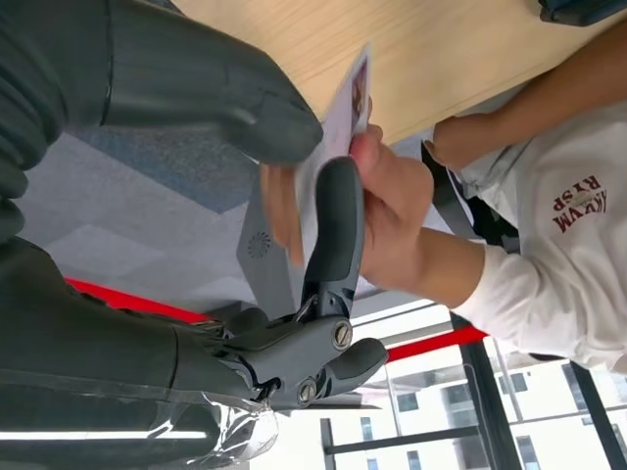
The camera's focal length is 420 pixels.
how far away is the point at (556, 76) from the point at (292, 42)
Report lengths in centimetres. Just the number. 33.4
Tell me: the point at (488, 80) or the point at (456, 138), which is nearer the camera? point at (488, 80)
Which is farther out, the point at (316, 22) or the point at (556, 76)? point at (556, 76)
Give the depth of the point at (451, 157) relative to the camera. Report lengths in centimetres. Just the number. 68.0
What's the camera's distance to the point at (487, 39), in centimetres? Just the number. 47.6
